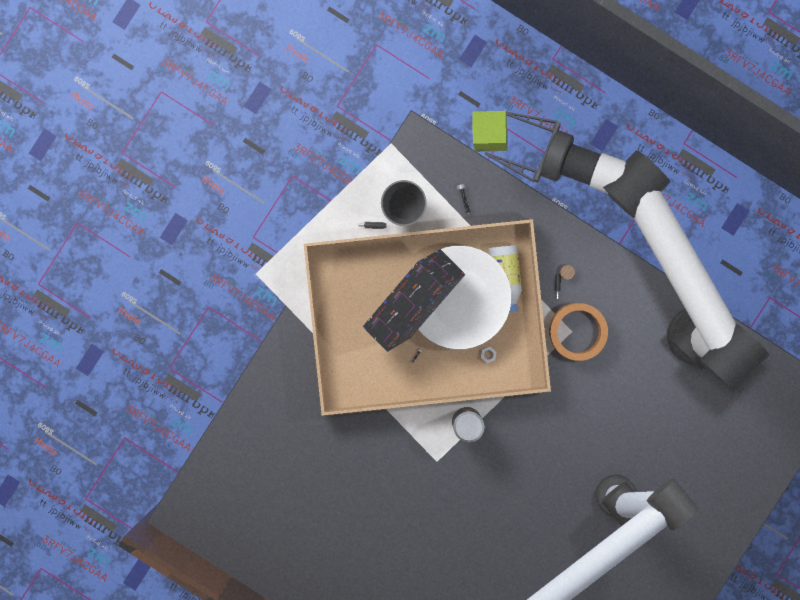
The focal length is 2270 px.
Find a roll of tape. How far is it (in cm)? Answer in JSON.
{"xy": [600, 338], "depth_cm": 396.0}
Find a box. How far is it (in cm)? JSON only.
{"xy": [413, 300], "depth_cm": 383.4}
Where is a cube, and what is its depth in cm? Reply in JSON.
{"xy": [490, 131], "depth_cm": 378.3}
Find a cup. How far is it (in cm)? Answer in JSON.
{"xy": [403, 203], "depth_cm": 400.1}
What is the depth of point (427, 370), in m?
4.007
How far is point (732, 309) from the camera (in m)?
4.686
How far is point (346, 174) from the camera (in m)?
4.684
